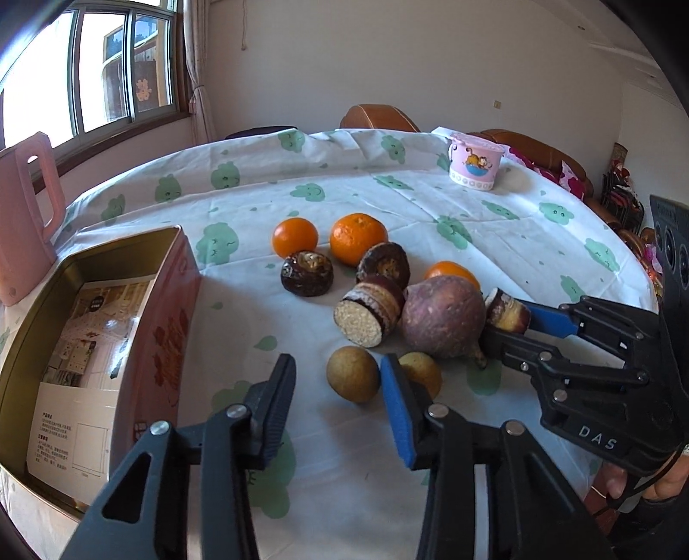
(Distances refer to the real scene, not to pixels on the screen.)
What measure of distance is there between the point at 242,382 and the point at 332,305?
0.253 ft

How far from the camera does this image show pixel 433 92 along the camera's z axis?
1.811 m

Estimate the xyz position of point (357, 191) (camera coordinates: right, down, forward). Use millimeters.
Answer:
(26, -132, 321)

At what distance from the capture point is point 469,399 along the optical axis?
125mm

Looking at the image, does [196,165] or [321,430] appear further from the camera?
[196,165]

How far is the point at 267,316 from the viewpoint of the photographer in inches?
6.55

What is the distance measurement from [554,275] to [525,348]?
0.600 feet

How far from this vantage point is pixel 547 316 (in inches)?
5.07

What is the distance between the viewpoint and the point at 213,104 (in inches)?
68.28

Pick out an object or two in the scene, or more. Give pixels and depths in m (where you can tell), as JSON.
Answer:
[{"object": "big purple-brown root", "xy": [443, 319], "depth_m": 0.118}, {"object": "pink kettle", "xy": [26, 215]}, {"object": "open tin box", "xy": [168, 344], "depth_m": 0.123}, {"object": "pink cartoon cup", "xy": [473, 162], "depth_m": 0.350}]

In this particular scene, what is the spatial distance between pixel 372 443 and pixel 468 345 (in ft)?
0.220

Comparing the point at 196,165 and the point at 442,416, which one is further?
the point at 196,165

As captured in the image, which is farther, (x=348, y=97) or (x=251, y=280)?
(x=348, y=97)

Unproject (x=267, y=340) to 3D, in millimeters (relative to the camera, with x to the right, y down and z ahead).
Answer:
(-42, 27, 152)

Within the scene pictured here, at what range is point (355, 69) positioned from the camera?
1.678m

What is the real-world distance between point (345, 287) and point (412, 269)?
0.202 ft

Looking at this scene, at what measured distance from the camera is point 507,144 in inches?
72.51

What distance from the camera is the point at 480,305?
0.388 feet
